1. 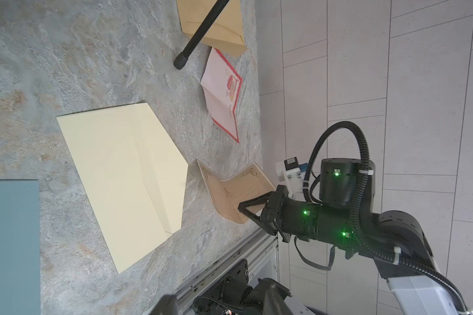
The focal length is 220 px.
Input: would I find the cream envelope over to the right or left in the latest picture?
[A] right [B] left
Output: [B]
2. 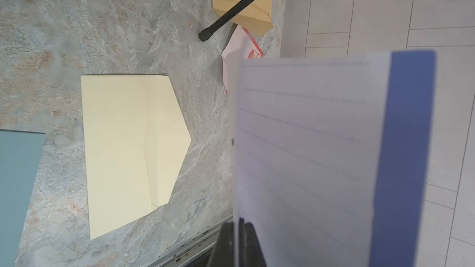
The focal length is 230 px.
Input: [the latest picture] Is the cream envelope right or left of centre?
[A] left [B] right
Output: [A]
